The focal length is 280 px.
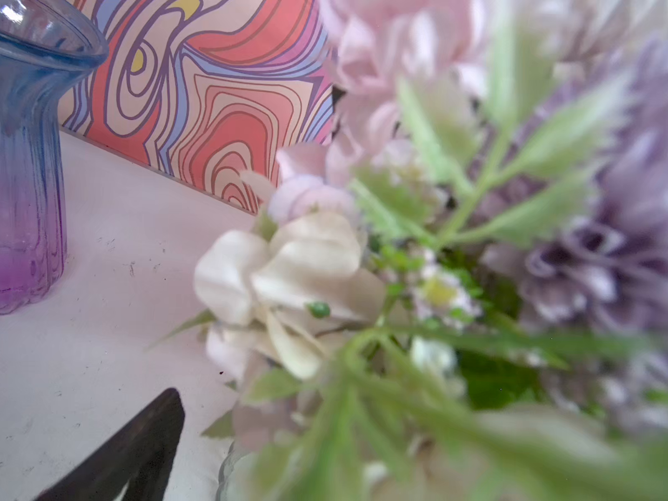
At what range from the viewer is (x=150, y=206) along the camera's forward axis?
398 mm

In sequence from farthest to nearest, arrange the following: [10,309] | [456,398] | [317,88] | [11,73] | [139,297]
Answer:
[317,88], [139,297], [10,309], [11,73], [456,398]

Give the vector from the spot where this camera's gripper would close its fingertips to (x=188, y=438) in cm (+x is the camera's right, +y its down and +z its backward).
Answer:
(-12.7, 11.0, -15.2)

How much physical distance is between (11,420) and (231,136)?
1.436 ft

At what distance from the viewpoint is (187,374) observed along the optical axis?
28.2 centimetres

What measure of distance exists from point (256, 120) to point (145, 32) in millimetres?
186

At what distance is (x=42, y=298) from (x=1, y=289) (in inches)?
1.90

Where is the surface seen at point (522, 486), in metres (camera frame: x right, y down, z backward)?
(0.034, 0.040, -0.054)

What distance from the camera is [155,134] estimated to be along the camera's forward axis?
458 mm

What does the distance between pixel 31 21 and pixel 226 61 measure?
0.301 metres

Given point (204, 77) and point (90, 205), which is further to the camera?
point (204, 77)

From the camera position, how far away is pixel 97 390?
228mm

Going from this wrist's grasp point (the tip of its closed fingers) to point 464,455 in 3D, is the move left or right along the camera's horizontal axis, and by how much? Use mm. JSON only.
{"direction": "right", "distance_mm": 32}

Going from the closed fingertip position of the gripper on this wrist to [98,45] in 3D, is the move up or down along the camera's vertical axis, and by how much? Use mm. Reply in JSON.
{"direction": "up", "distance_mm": 169}

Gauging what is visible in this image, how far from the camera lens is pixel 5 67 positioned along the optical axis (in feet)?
0.408

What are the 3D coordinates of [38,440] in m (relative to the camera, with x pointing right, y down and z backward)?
(-0.212, 0.127, -0.189)

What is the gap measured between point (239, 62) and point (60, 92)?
0.339m

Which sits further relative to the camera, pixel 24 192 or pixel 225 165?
pixel 225 165

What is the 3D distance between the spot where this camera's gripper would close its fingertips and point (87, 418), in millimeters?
237

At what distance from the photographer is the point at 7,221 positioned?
6.94 inches

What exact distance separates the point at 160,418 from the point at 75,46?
0.729ft

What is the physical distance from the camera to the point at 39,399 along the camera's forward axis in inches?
7.93

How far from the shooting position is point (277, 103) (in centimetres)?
48.6

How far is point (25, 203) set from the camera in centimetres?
18.0

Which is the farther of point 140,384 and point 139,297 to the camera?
point 139,297

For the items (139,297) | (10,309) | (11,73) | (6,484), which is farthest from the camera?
(139,297)

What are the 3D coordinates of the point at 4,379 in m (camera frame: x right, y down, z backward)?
(-0.248, 0.091, -0.196)
